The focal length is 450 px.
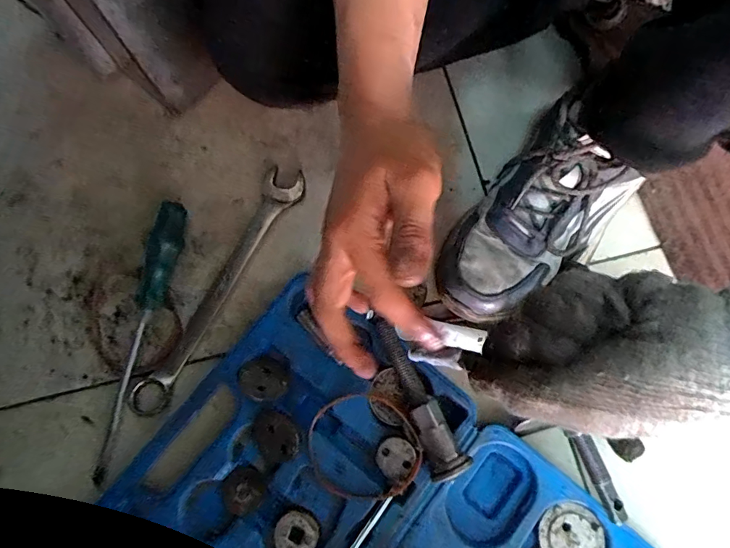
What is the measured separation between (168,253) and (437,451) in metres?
0.29

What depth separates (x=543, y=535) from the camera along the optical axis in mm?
348

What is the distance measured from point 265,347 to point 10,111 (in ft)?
1.22

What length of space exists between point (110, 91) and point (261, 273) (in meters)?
0.26

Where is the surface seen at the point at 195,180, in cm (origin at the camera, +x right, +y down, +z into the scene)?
(-16.7, -9.2, 44.1)

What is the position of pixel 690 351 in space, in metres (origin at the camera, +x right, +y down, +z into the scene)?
(0.144, 0.034, 0.198)

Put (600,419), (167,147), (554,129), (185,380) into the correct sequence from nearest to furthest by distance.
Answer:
1. (600,419)
2. (554,129)
3. (185,380)
4. (167,147)

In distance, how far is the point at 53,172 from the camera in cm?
43.7

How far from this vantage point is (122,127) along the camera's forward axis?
46.4cm

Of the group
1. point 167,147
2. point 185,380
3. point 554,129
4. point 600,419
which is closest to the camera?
point 600,419

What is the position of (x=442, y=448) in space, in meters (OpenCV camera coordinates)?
(0.058, 0.130, 0.335)

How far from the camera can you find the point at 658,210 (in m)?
0.42

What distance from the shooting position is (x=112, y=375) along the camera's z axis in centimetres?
39.6

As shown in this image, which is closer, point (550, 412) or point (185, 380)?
point (550, 412)

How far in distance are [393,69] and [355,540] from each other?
33.1cm

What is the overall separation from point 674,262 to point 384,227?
1.059 ft

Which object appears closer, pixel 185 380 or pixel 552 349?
pixel 552 349

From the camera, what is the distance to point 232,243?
42.5cm

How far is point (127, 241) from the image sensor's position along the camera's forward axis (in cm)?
42.5

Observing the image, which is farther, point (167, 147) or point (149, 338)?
point (167, 147)

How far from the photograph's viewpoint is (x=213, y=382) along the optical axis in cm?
36.9

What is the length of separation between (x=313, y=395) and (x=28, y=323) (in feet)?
0.88

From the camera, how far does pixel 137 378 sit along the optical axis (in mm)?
387
